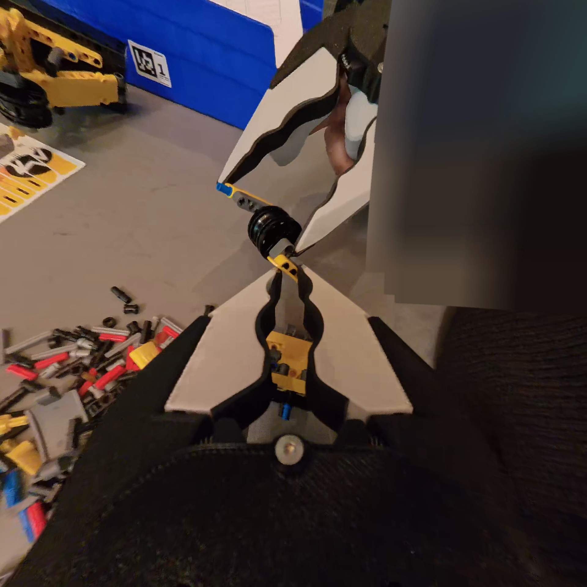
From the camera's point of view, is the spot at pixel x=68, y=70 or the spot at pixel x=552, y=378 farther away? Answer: spot at pixel x=68, y=70
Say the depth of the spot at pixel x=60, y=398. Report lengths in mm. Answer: 145
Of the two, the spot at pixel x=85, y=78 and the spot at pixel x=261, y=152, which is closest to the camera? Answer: spot at pixel x=261, y=152
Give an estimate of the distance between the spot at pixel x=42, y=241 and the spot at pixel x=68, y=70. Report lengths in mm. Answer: 166
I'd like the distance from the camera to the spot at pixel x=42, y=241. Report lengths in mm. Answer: 190
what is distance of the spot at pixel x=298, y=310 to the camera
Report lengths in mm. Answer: 212
